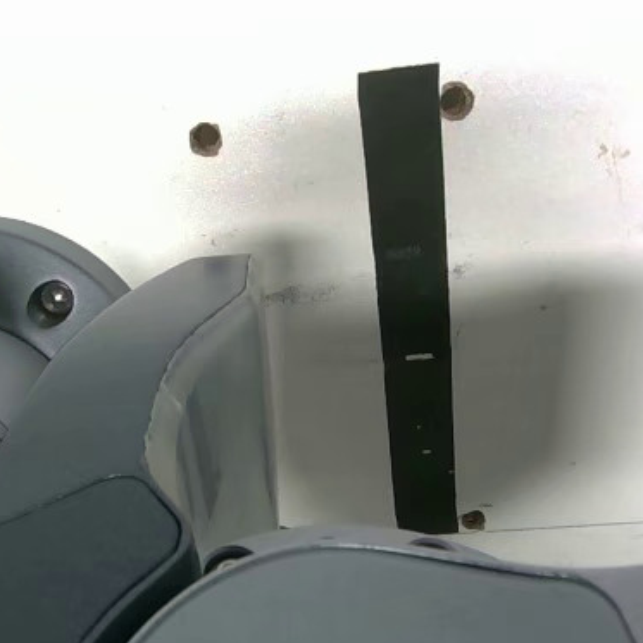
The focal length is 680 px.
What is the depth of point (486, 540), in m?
0.226
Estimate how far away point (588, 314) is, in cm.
19.0
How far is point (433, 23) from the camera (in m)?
0.161
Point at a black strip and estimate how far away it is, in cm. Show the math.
Pixel: (409, 297)
Endpoints: (378, 301), (448, 297)
Size in the image = √((448 - 378)² + (301 - 297)²) = 70 px
Actual size ≈ 2.0 cm
Depth = focal length · actual size / size in the image = 680 · 2.0 / 70 = 19.4 cm
